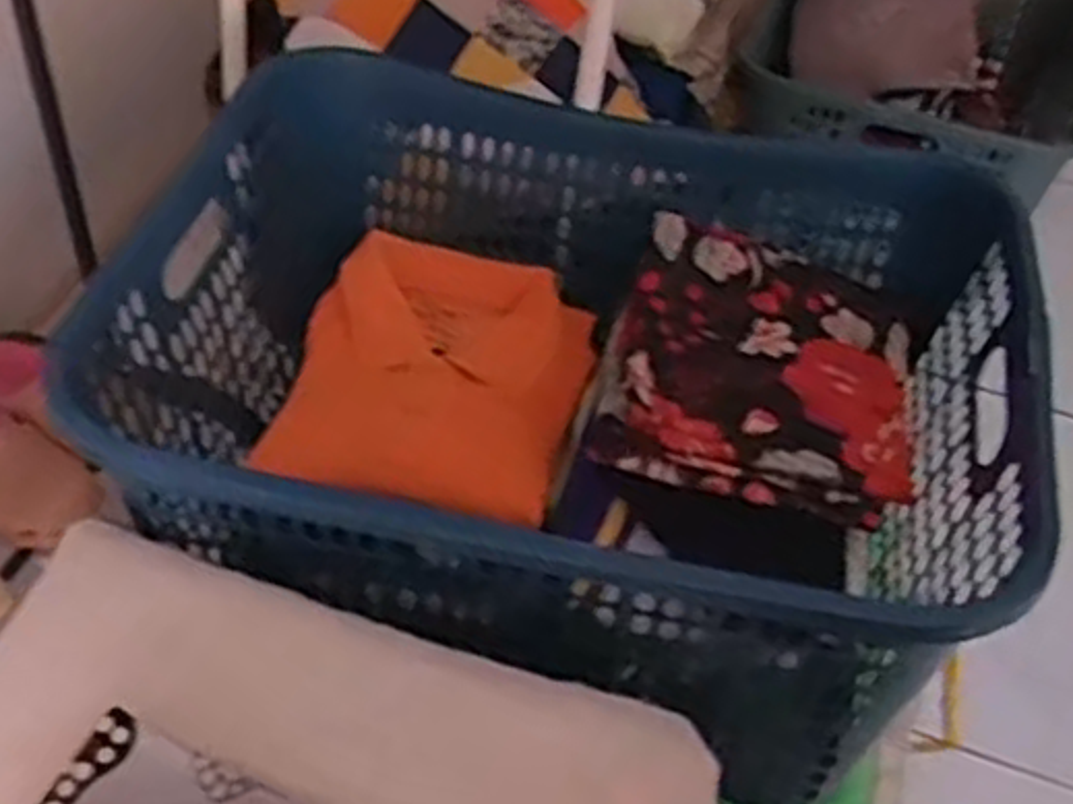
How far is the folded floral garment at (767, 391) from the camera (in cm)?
88.7
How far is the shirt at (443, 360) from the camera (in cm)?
94.8
